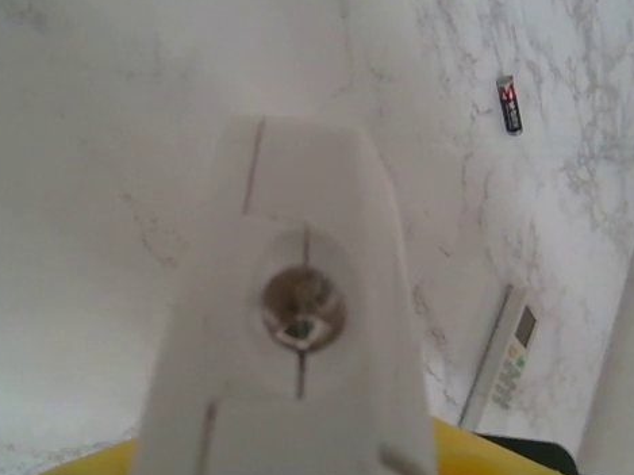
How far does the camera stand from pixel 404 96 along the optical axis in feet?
0.916

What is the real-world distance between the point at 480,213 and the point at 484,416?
0.578ft

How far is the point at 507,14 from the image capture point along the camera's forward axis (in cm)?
35.3

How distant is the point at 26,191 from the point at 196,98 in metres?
0.066

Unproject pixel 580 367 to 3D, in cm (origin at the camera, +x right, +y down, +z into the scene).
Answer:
(32.3, 15.9, 64.6)

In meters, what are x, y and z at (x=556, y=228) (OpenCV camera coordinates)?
(0.220, -0.008, 0.492)

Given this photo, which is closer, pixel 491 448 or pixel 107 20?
pixel 491 448

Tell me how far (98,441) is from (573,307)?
54.2 centimetres

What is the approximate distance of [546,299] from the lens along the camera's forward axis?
0.504 m

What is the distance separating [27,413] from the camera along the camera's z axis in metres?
0.154

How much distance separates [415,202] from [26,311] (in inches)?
8.31

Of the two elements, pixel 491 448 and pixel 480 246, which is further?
pixel 480 246

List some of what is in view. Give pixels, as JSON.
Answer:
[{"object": "held remote", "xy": [291, 387]}]

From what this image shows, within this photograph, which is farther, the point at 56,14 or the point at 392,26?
the point at 392,26

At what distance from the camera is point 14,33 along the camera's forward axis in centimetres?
13.9

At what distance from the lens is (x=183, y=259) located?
7.47 inches

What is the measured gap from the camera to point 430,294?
0.331 metres

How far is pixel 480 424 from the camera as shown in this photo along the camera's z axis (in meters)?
0.428
